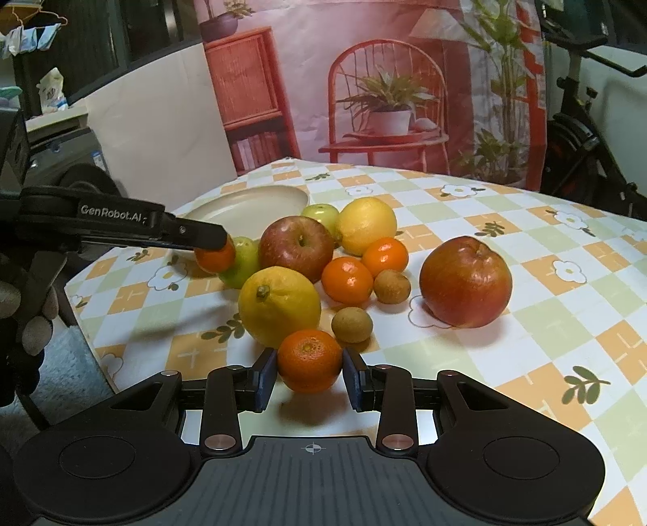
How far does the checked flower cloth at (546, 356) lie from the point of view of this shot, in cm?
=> ~15.8 centimetres
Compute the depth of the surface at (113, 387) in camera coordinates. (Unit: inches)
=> ~8.1 inches
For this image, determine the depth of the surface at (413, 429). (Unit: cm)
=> ~6.2 centimetres
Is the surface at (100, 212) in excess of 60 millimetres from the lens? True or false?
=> true
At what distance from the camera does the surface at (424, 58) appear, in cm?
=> ~72.3 centimetres
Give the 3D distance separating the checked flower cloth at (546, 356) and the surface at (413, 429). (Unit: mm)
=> ~171 millimetres
